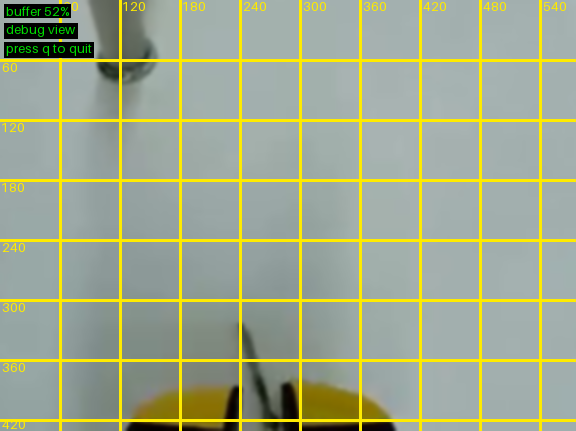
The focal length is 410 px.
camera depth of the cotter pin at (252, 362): 132 millimetres
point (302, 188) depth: 155 millimetres
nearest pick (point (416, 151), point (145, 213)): point (145, 213)
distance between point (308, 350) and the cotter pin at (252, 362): 20 millimetres
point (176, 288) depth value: 135 millimetres
